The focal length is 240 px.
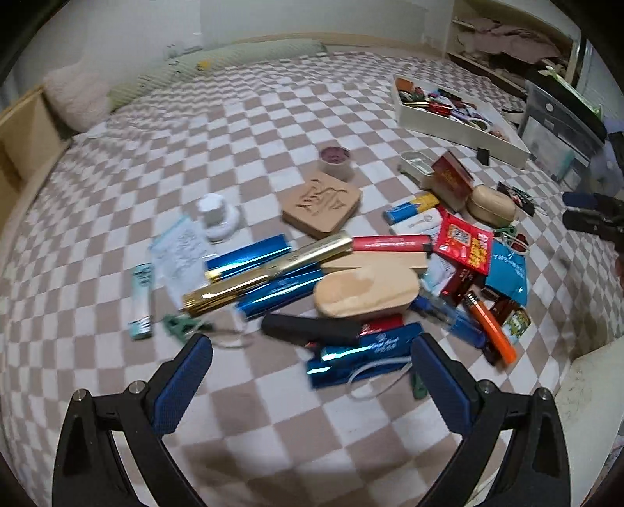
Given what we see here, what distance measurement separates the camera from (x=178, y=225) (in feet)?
0.783

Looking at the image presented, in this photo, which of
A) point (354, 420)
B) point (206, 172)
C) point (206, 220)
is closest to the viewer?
point (354, 420)

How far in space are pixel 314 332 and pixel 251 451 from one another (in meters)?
0.105

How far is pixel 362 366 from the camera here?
6.32 inches

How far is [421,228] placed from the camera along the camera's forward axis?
0.763 feet

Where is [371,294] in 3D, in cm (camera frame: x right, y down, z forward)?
(4.7, 2.1, 18.0)

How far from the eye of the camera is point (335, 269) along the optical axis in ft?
0.687

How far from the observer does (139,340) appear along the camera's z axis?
174mm

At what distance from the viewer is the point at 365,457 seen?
0.131 meters

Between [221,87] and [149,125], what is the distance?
0.252 m

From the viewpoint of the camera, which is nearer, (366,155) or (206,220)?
(206,220)

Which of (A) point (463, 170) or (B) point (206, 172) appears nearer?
(A) point (463, 170)

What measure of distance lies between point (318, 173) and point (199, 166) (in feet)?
0.614

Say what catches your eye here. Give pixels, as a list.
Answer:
- clear storage bin (557,129)

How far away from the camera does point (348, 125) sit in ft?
1.175

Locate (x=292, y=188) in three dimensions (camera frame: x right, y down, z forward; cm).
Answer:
(-2.1, -9.5, 27.8)

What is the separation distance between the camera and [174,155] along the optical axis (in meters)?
0.328

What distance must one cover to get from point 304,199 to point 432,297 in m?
0.160
